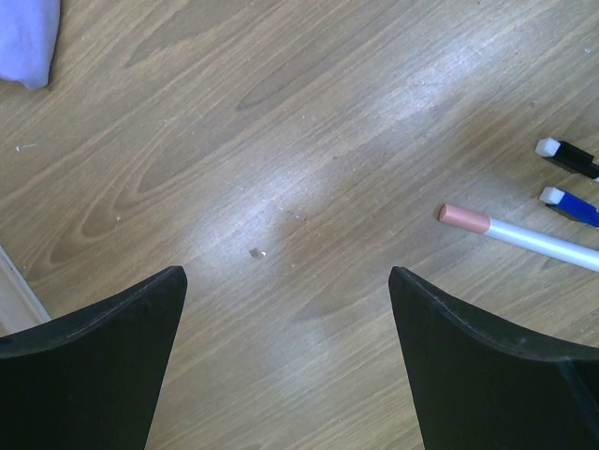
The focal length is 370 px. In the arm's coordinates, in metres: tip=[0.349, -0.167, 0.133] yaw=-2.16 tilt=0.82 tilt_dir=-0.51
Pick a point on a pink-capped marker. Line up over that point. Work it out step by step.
Pink-capped marker: pixel (573, 253)
Going straight down, the gripper lands at: (308, 245)
Offset right in the picture ≈ 0.177 m
Offset up in the picture ≈ -0.003 m
Picture right, in the arm's axes = (cos(yaw), sin(yaw)) = (cos(-2.16), sin(-2.16)) = (-0.556, -0.831)
Picture up, in the arm's axes = (-sin(yaw), cos(yaw)) = (0.831, -0.556)
Move = offset right × picture right + offset up × picture up = 0.177 × (-0.556, -0.831) + (-0.003) × (0.831, -0.556) = (-0.101, -0.145) m
Goal = tip + move = (0.349, -0.167) + (-0.101, -0.145) = (0.248, -0.312) m
Length of the move = √((-0.101)² + (-0.145)²) = 0.177 m
Lined up before moving (within 0.02 m)? 0.177 ≥ 0.02, so no
